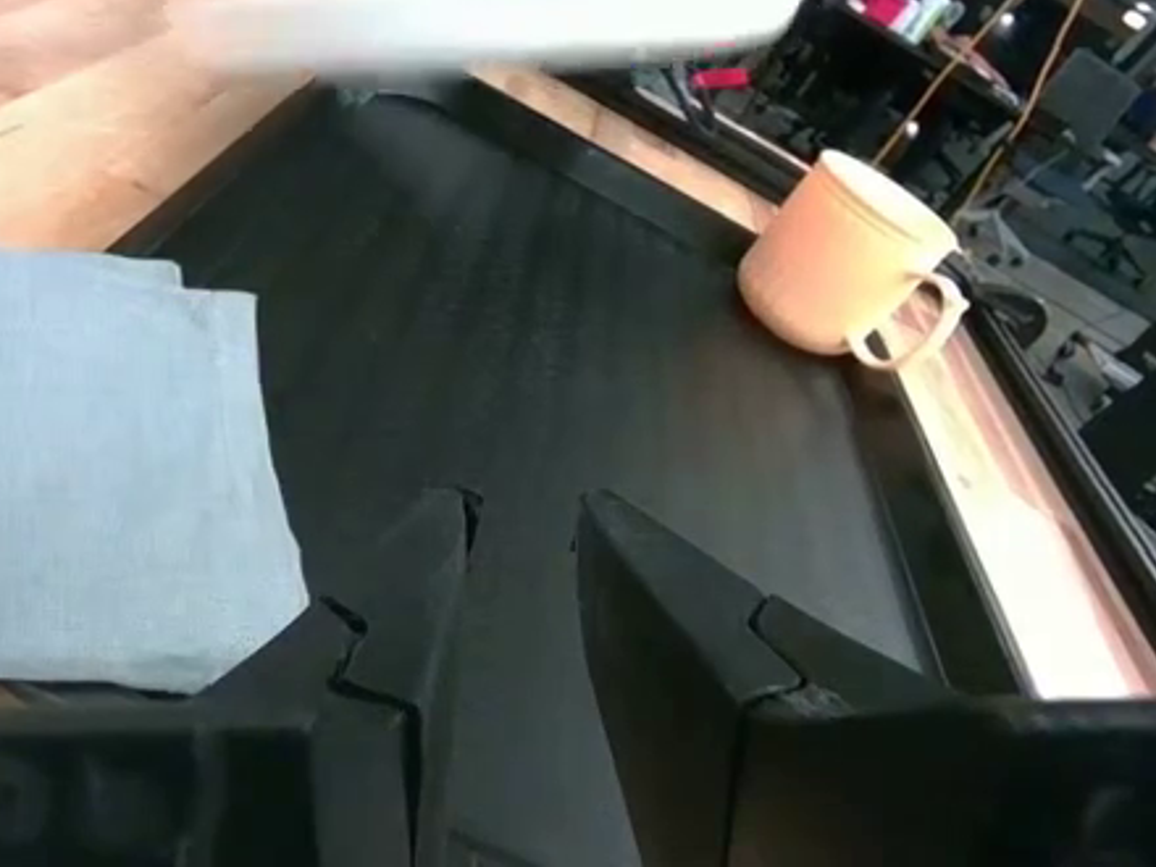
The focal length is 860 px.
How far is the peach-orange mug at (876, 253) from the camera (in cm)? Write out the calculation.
Actual span ≈ 10.3 cm
Edge pixels: (806, 350), (916, 199)
Span in pixels = √((916 - 806)² + (350 - 199)²) = 187 px
Distance from the camera = focal length × actual span / span in pixels = 860 × 10.3 / 187 = 47.4 cm
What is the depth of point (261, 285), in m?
0.305
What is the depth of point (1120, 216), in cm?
368.9
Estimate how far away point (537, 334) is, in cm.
36.9
